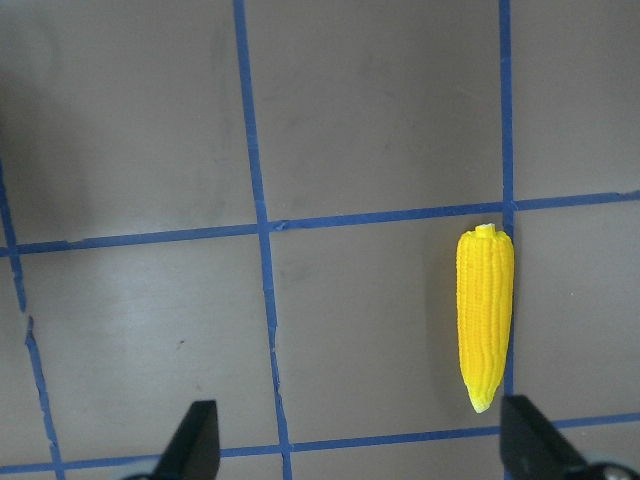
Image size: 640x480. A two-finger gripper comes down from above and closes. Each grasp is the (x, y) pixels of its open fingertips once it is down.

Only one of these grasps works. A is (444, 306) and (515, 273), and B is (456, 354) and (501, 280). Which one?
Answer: A

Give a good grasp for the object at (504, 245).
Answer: [[444, 319], [513, 316]]

